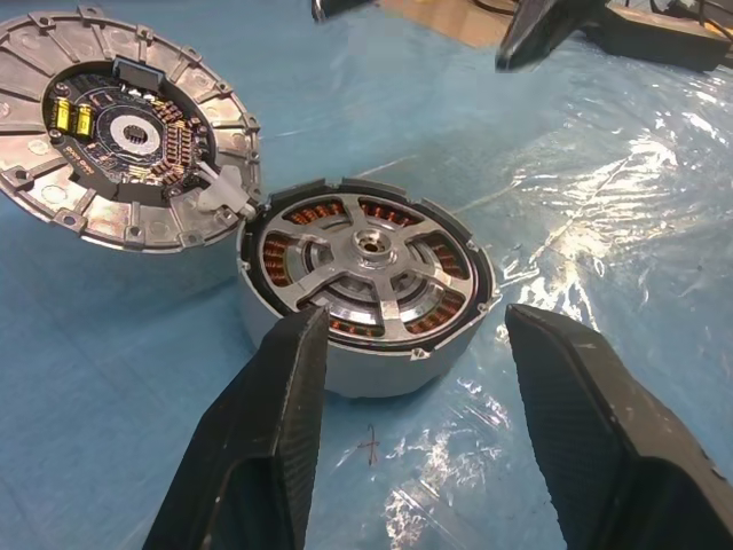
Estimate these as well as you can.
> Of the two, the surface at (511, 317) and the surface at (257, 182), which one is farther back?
The surface at (257, 182)
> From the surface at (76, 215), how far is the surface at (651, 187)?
37.0 centimetres
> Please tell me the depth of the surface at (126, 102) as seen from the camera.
15.7 centimetres
